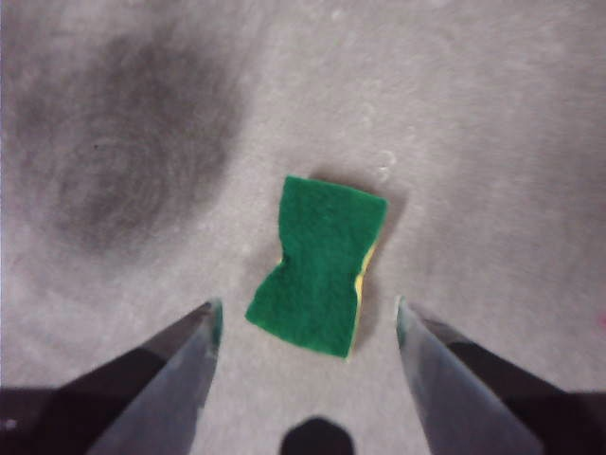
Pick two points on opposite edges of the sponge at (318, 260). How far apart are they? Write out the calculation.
Physical span ≈ 10.0 cm
Endpoints: (294, 344), (341, 185)
Span in pixels = √((341 - 294)² + (344 - 185)²) = 166 px
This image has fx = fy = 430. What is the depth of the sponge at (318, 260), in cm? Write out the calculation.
Depth = focal length · physical span / span in pixels = 430 · 10.0 / 166 = 25.9 cm
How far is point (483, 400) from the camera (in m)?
0.060
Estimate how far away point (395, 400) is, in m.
0.060
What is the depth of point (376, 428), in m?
0.070
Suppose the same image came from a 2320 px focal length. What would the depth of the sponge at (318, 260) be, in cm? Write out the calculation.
Depth = focal length · physical span / span in pixels = 2320 · 10.0 / 166 = 139.8 cm
